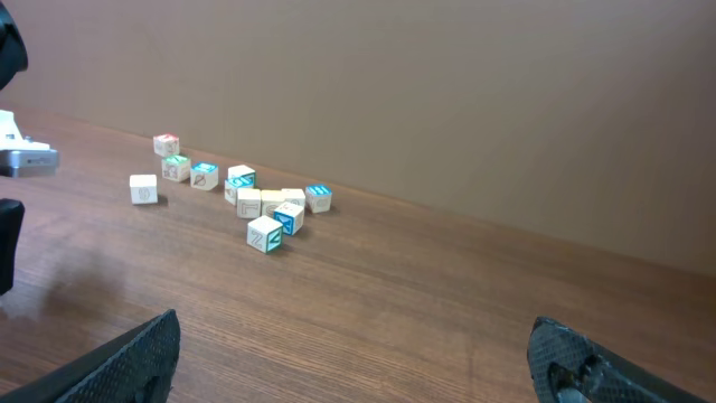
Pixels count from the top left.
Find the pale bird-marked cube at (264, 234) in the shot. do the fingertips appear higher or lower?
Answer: Lower
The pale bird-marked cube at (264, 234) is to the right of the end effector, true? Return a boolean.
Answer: False
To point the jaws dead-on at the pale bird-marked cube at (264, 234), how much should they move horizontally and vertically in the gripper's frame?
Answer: 10.6cm to the left, then 13.9cm down
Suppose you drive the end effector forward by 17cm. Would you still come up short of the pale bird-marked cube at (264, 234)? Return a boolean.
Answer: True
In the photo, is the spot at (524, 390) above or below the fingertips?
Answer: Below
